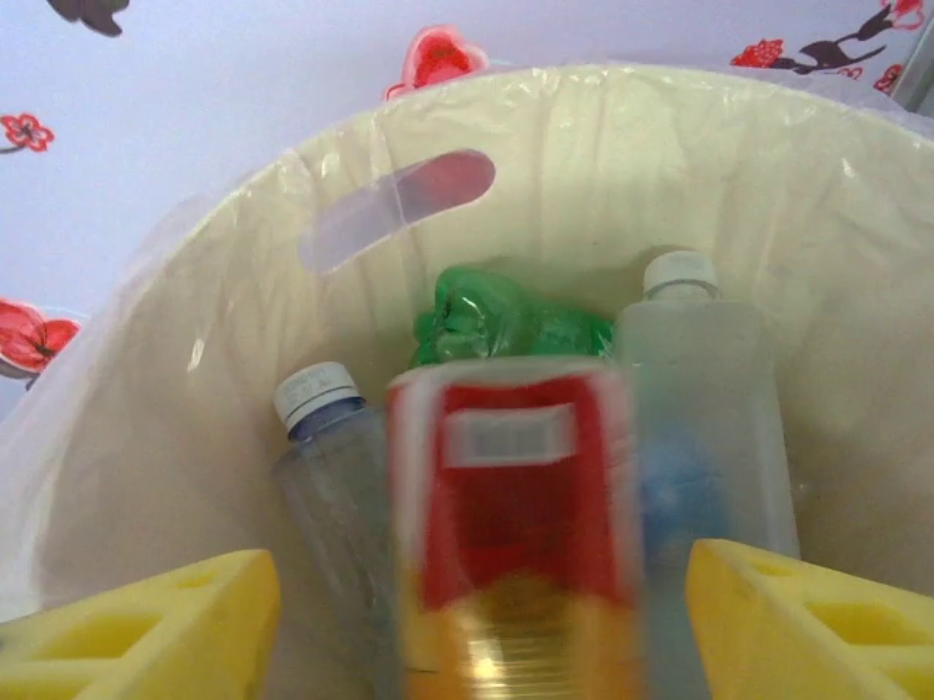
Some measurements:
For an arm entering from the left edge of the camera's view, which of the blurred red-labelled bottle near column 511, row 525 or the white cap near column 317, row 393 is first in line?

The white cap

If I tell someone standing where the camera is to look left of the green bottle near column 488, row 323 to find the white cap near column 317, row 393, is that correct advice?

Yes

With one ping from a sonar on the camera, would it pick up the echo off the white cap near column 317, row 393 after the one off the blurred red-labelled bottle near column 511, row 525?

Yes

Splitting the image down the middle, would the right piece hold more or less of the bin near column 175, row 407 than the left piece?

Less

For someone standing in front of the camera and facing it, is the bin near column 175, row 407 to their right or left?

Right

